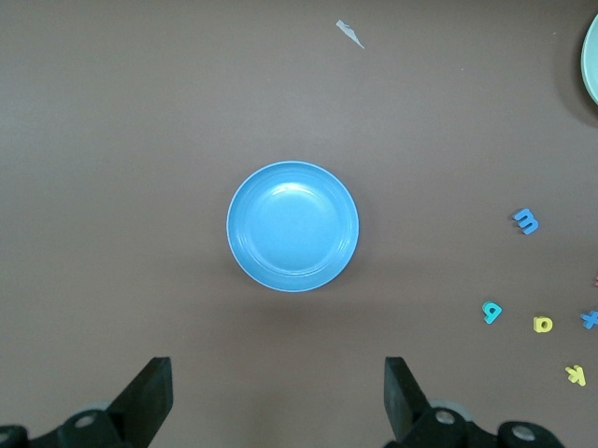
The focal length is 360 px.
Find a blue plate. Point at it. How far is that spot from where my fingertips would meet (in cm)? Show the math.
Where the fingertips would meet: at (279, 364), depth ~ 16.4 cm
Blue plate: at (291, 221), depth ~ 56.1 cm
Ahead = object depth - fingertip depth = 56.1 - 16.4 = 39.7 cm
Right of the fingertips ~ -0.5 cm
Down from the fingertips ~ -7.2 cm
Distance = sqrt(ahead**2 + right**2 + down**2) = sqrt(39.7**2 + (-0.5)**2 + (-7.2)**2) = 40.4 cm
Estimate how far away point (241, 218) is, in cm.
55.4
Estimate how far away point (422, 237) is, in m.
0.562
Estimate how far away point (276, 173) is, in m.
0.545
